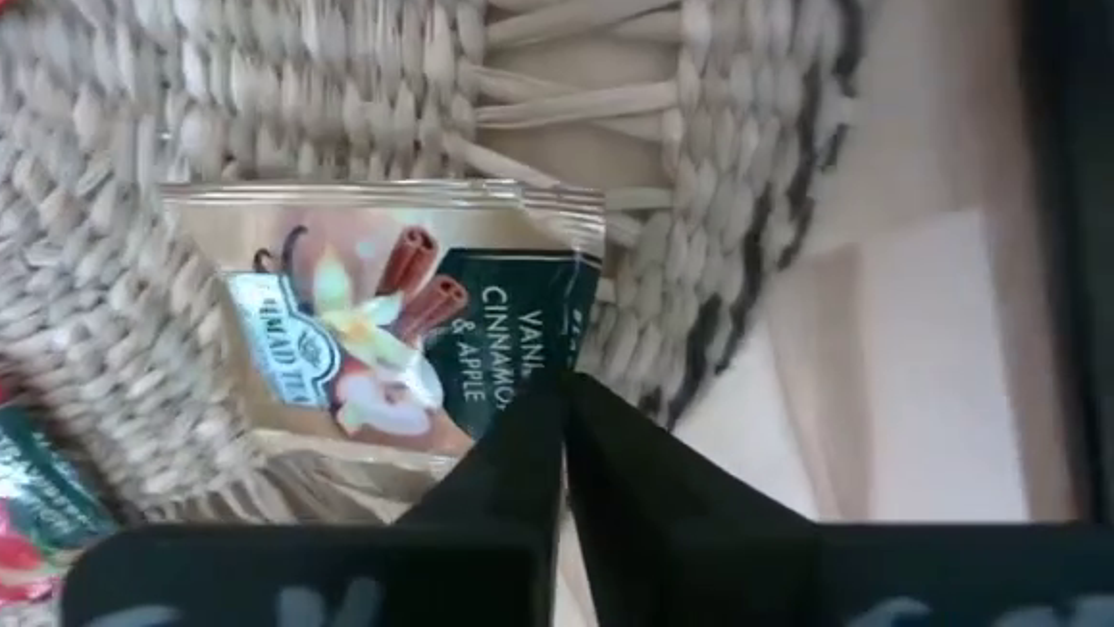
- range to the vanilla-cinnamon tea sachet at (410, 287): 10.9 cm
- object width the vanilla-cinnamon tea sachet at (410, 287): 6.8 cm
